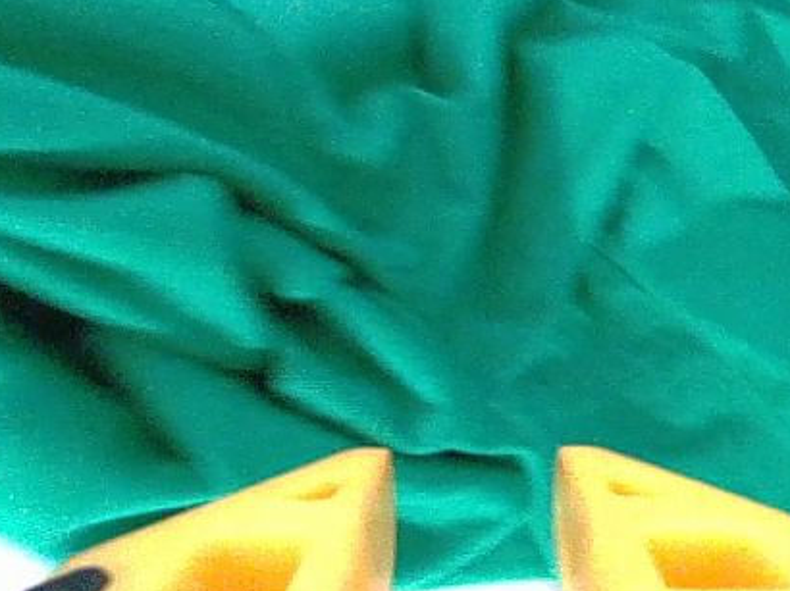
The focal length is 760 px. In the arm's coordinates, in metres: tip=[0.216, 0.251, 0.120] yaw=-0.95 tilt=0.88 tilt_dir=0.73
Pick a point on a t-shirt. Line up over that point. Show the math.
T-shirt: at (490, 122)
Going straight down, the gripper lands at: (513, 504)
Offset right in the image ~ -0.003 m
Offset up in the image ~ 0.083 m
Image right, in the arm's axes = (cos(yaw), sin(yaw)) = (cos(-0.95), sin(-0.95)) = (0.582, -0.813)
Image up, in the arm's axes = (-sin(yaw), cos(yaw)) = (0.813, 0.582)
Move = offset right * image right + offset up * image up = -0.003 * (0.582, -0.813) + 0.083 * (0.813, 0.582) = (0.066, 0.051) m
New position = tip + move = (0.216, 0.251) + (0.066, 0.051) = (0.282, 0.302) m
Distance to move = sqrt(0.066**2 + 0.051**2) = 0.083 m
Already lined up (within 0.02 m)? 0.083 >= 0.02, so no
